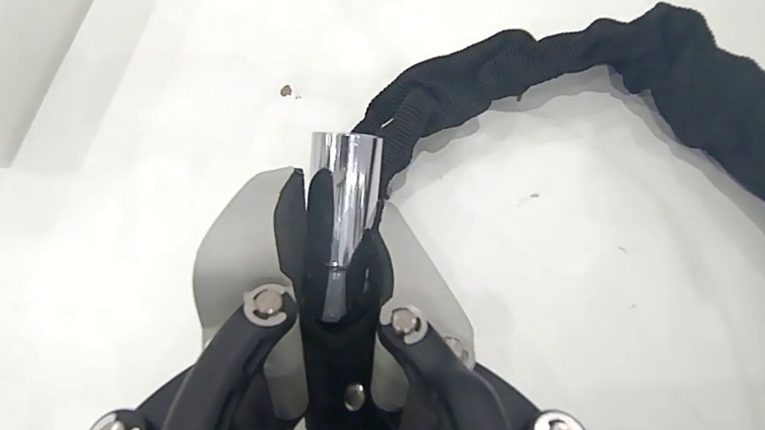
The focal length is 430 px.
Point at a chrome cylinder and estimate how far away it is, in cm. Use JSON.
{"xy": [343, 160], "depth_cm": 11.6}
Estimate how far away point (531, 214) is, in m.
0.140
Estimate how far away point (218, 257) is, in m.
0.093
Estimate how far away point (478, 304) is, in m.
0.131
